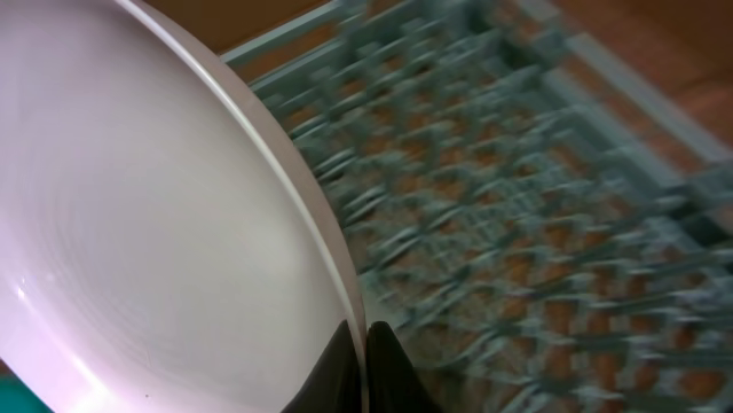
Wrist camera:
The distance from the camera to point column 719, row 189 is 31cm.
The Euclidean distance from point column 719, row 189 to point column 442, row 372 measures 28cm.
As the crow flies, point column 385, row 34 to point column 250, row 295 is 34cm.
